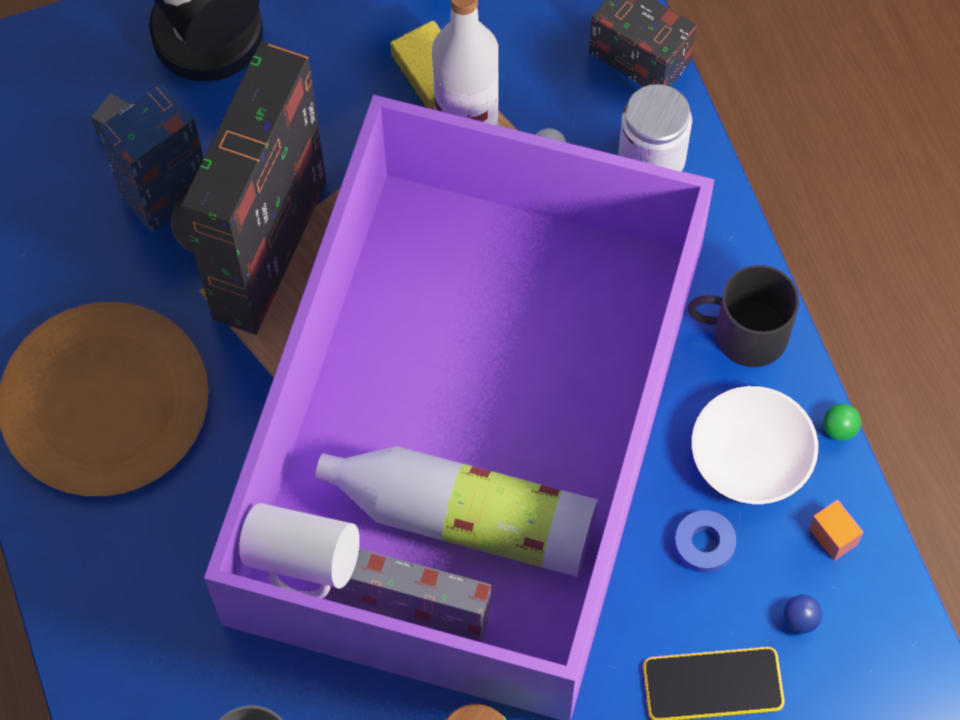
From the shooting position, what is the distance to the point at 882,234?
3533 millimetres

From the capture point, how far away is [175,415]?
261.1cm

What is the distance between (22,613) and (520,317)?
0.663 m

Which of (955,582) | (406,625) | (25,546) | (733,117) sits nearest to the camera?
(406,625)

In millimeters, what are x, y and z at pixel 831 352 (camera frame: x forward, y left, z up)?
(3454, -535, 11)

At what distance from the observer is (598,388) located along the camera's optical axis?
8.620ft

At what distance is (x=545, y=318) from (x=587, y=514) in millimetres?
290

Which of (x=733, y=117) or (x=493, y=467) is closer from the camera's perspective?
(x=493, y=467)

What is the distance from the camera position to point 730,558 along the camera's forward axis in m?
2.539

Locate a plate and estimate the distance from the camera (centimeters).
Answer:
(103,399), 262.5 centimeters

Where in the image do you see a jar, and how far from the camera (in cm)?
[656,127], 263.8 cm

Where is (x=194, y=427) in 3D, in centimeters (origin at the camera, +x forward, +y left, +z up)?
(259.9, 32.7, -7.7)

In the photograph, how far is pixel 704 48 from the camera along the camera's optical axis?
3.668 m

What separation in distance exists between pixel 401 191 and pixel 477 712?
26.82 inches

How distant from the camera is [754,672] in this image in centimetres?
248.8

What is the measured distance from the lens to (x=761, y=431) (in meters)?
2.604

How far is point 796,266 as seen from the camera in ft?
11.523

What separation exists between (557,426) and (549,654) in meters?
0.271

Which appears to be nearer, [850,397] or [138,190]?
[138,190]
